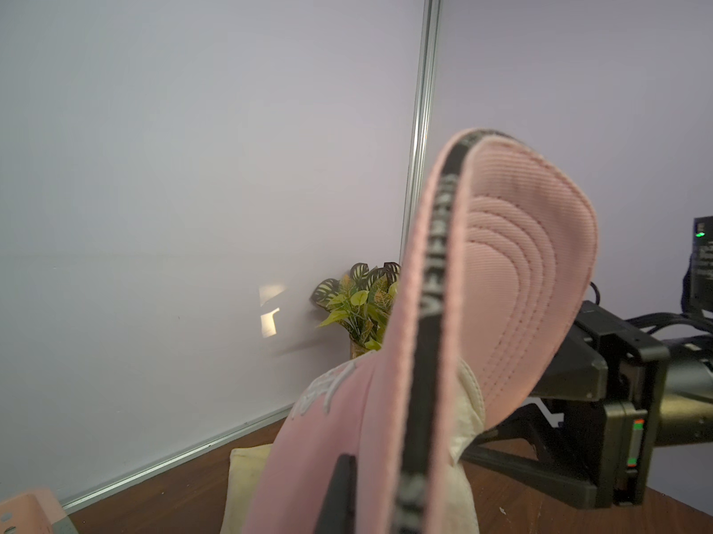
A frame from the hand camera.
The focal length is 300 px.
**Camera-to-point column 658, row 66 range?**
Estimated at 46.6 centimeters.

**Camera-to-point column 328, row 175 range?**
Estimated at 58.4 centimeters.

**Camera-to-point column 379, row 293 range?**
Estimated at 49.0 centimeters.

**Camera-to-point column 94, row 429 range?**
Estimated at 37.4 centimeters.

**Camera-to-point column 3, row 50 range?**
Estimated at 29.7 centimeters.

